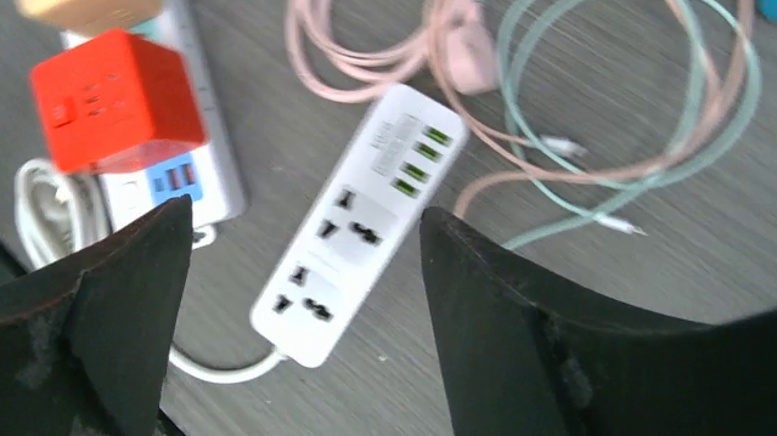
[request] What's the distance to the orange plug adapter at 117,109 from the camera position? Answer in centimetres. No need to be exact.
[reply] Relative to the camera, the orange plug adapter at 117,109 sits at a depth of 25 centimetres.
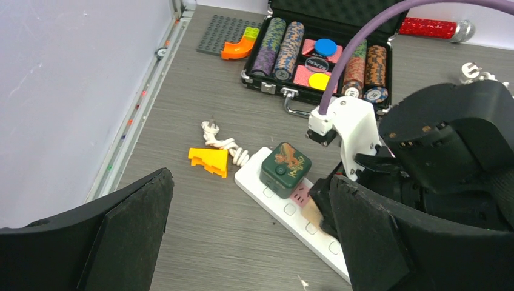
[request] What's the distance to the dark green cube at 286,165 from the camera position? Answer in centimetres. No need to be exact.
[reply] Relative to the camera, the dark green cube at 286,165 sits at a depth of 37 centimetres.
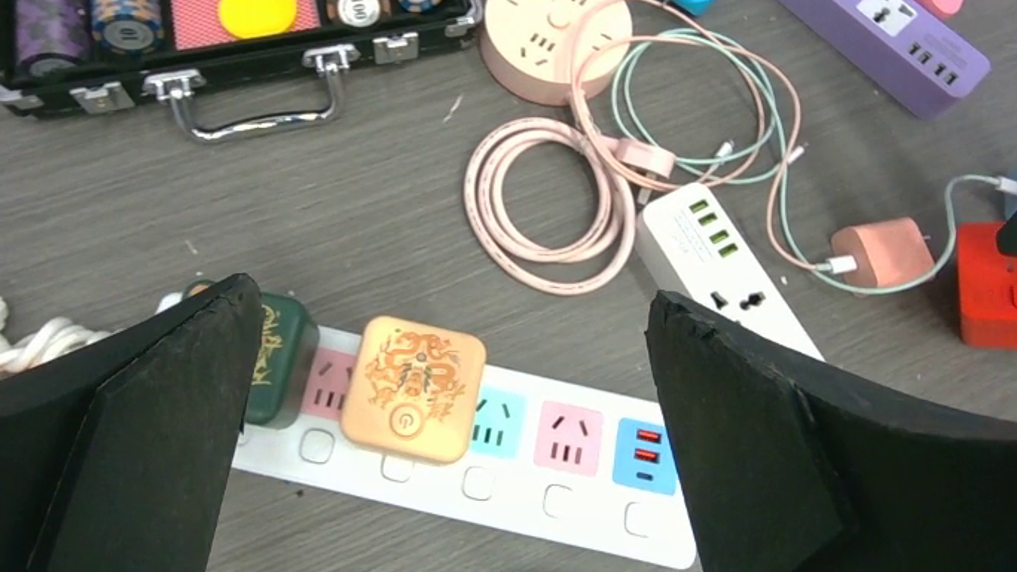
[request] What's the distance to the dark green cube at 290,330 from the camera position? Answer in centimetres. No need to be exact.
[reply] Relative to the camera, the dark green cube at 290,330 sits at a depth of 29 centimetres.
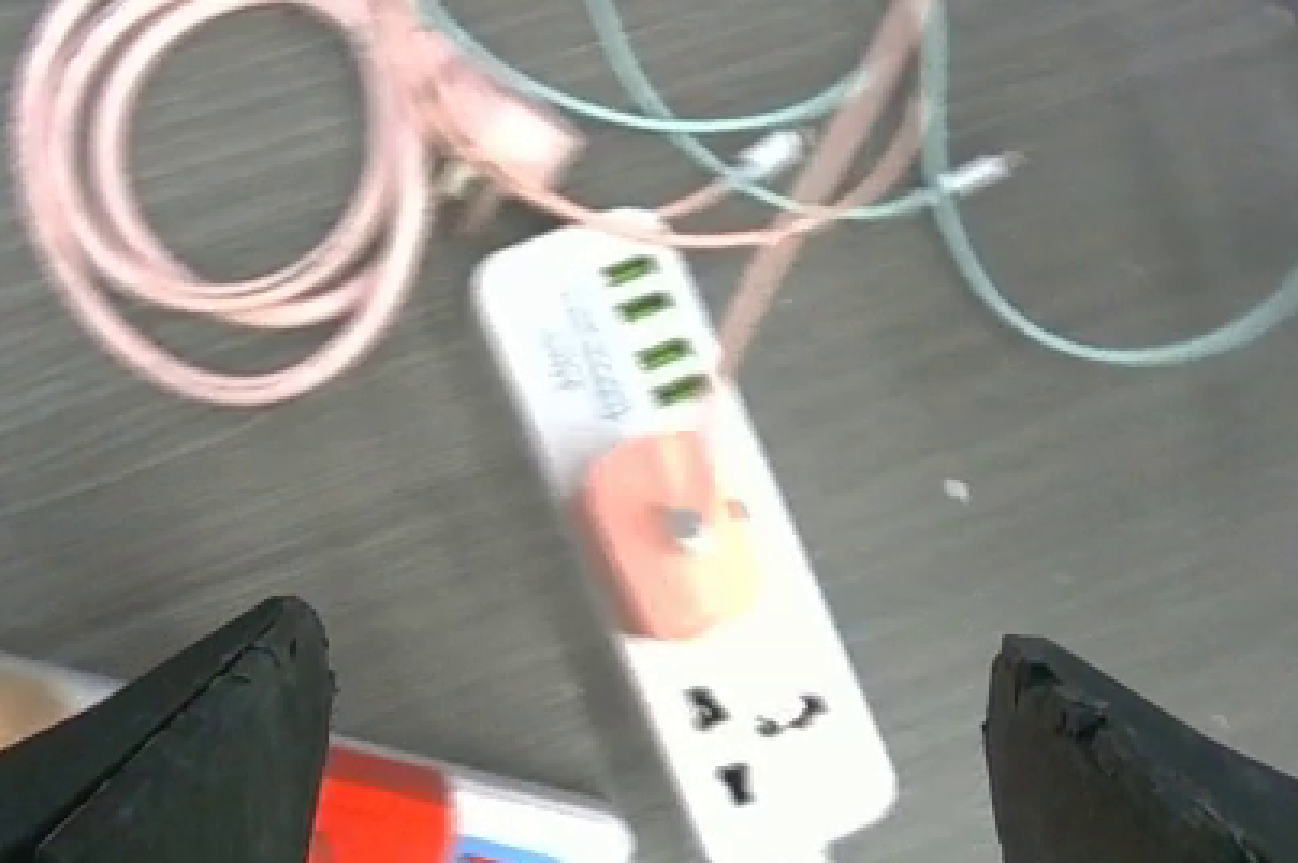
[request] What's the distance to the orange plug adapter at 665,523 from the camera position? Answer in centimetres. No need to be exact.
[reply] Relative to the camera, the orange plug adapter at 665,523 sits at a depth of 29 centimetres.
